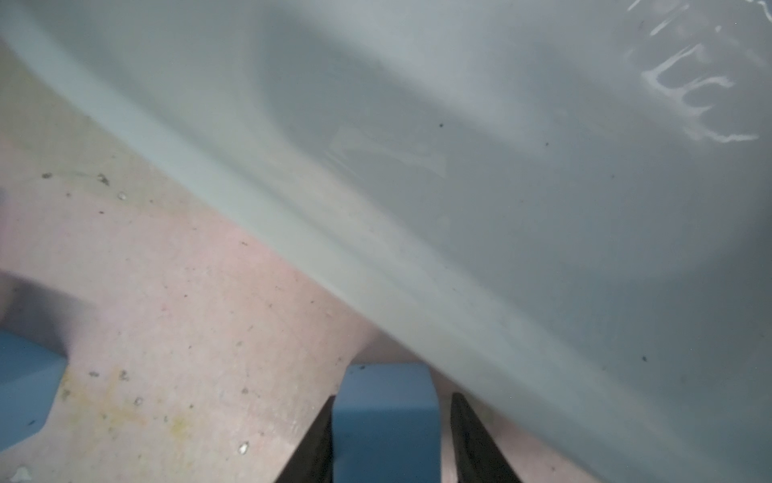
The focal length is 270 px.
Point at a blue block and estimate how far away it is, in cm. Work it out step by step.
Location: (387, 405)
Opposite edges: (332, 423), (439, 423)
Span in the image = 439 - 332 = 107 px
Physical span ≈ 3.0 cm
Distance from the camera = focal length · physical span / span in the image = 270 · 3.0 / 107 = 7.6 cm
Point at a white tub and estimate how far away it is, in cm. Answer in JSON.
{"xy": [508, 166], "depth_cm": 10.1}
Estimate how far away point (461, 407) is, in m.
0.085
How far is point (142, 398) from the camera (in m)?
0.104
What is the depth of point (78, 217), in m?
0.103
